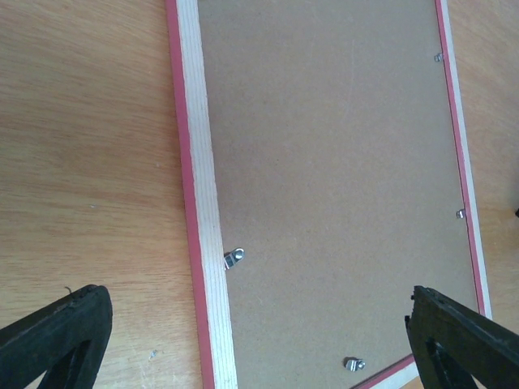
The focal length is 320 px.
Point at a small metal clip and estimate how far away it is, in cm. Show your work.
Pixel: (233, 257)
Edge pixels: (225, 262), (244, 249)
Apparent size = sqrt((244 - 225)^2 + (262 - 249)^2) = 23 px
True size: about 1.6 cm
Depth = focal length * true size / apparent size = 320 * 1.6 / 23 = 22.3 cm
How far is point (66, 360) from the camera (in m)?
0.080
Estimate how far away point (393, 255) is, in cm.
29.9
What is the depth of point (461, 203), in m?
0.379
